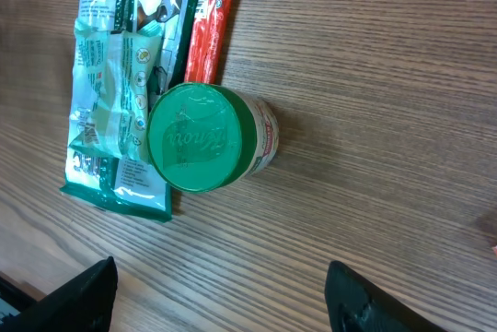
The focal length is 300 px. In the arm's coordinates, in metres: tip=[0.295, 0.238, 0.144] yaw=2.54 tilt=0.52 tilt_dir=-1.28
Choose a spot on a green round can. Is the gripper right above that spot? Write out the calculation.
Green round can: pixel (212, 134)
Going straight down, the gripper lands at: (301, 189)
Offset right in the image ≈ -0.038 m
Offset up in the image ≈ 0.044 m
Image right, in the arm's axes = (cos(yaw), sin(yaw)) = (cos(2.54), sin(2.54)) = (-0.824, 0.566)
Image up, in the arm's axes = (-sin(yaw), cos(yaw)) = (-0.566, -0.824)
Move = offset right × image right + offset up × image up = -0.038 × (-0.824, 0.566) + 0.044 × (-0.566, -0.824) = (0.006, -0.058) m
Goal = tip + move = (0.295, 0.238) + (0.006, -0.058) = (0.301, 0.180) m
Distance to move = √(0.006² + (-0.058)²) = 0.058 m
Lined up (within 0.02 m)? 0.058 ≥ 0.02, so no
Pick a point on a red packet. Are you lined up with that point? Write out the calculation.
Red packet: pixel (198, 59)
Going straight down, the gripper lands at: (301, 189)
Offset right in the image ≈ -0.087 m
Offset up in the image ≈ 0.105 m
Image right, in the arm's axes = (cos(yaw), sin(yaw)) = (cos(2.54), sin(2.54)) = (-0.824, 0.566)
Image up, in the arm's axes = (-sin(yaw), cos(yaw)) = (-0.566, -0.824)
Move = offset right × image right + offset up × image up = -0.087 × (-0.824, 0.566) + 0.105 × (-0.566, -0.824) = (0.012, -0.136) m
Goal = tip + move = (0.295, 0.238) + (0.012, -0.136) = (0.307, 0.102) m
Distance to move = √(0.012² + (-0.136)²) = 0.137 m
Lined up (within 0.02 m)? 0.137 ≥ 0.02, so no
